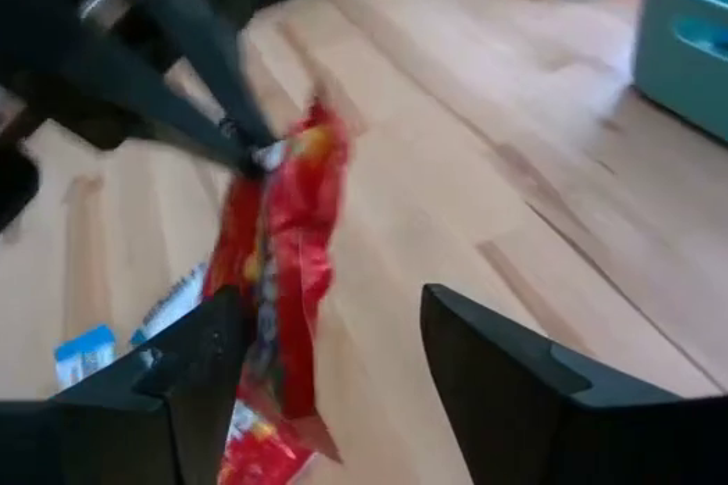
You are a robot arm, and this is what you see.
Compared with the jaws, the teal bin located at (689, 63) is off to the right.
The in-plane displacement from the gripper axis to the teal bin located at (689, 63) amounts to 21.0 cm right and 5.7 cm up.
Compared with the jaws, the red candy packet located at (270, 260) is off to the left.
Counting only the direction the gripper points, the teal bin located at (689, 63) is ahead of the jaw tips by 17.7 cm.
